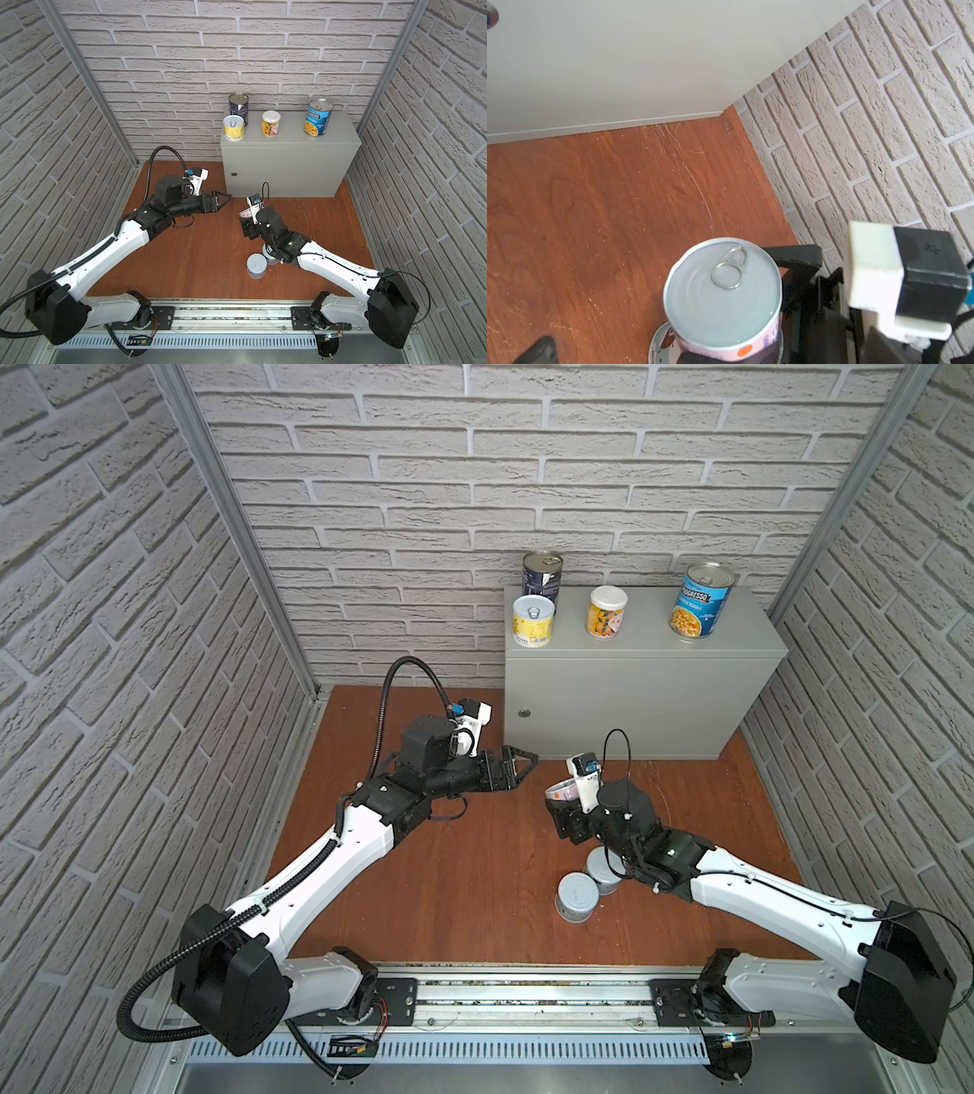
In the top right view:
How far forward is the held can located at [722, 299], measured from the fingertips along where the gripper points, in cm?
The held can located at [722, 299] is 7.7 centimeters ahead.
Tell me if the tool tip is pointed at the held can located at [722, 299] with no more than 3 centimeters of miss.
no
